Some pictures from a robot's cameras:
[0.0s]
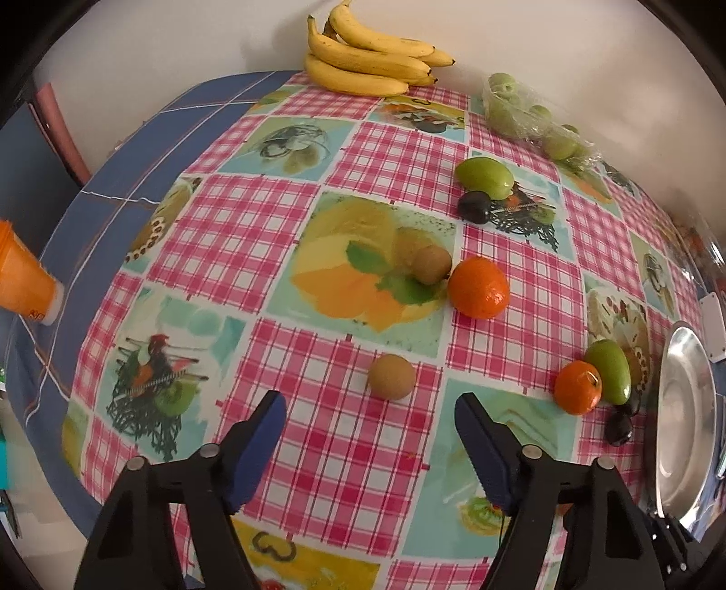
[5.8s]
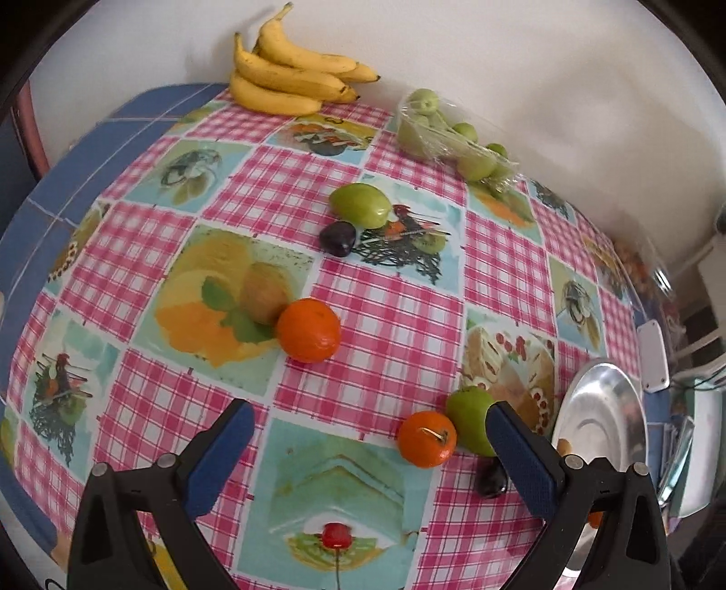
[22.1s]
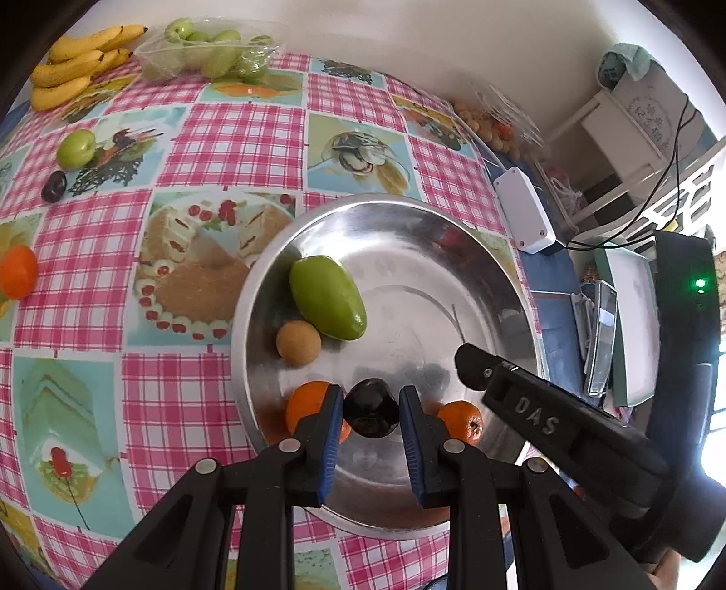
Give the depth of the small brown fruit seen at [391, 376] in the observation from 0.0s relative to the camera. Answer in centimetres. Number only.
14.5

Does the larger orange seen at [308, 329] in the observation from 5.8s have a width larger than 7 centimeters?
no

